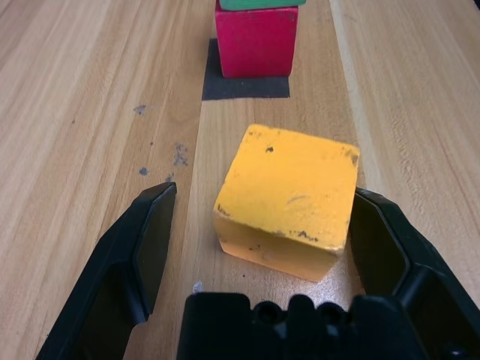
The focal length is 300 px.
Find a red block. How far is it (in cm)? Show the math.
Pixel: (256, 37)
Edges: (217, 38), (294, 45)
Size in the image = √((294 − 217)² + (45 − 38)²) = 77 px
Real size ≈ 4.0 cm
Distance from the camera = focal length × real size ÷ size in the image = 300 × 4.0 ÷ 77 = 15.6 cm
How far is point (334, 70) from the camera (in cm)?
16.8
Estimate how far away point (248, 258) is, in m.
0.114
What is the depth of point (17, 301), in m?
0.116
